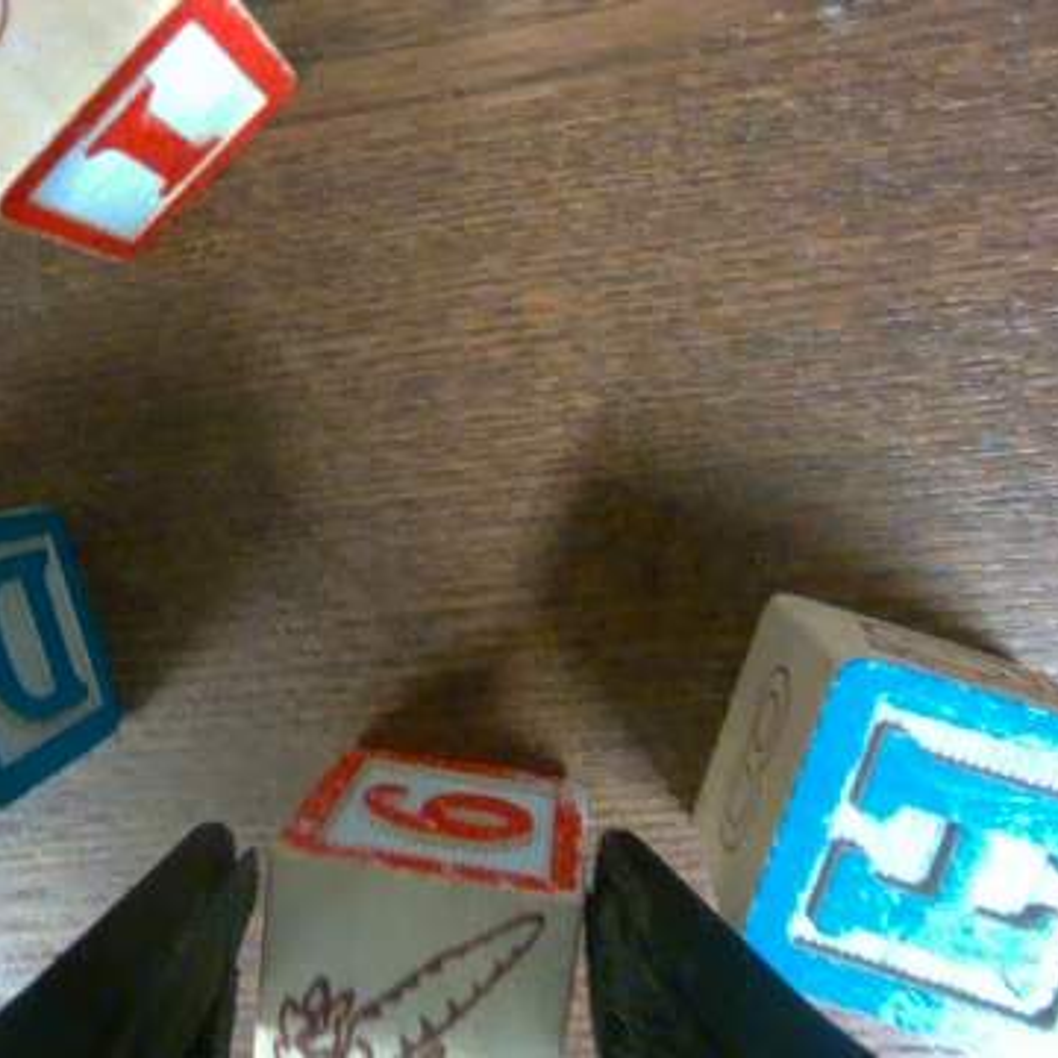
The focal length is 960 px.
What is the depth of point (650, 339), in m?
0.109
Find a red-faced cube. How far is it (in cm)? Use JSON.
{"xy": [427, 853], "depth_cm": 8.9}
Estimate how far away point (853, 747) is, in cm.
7.8
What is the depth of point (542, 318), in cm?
11.0
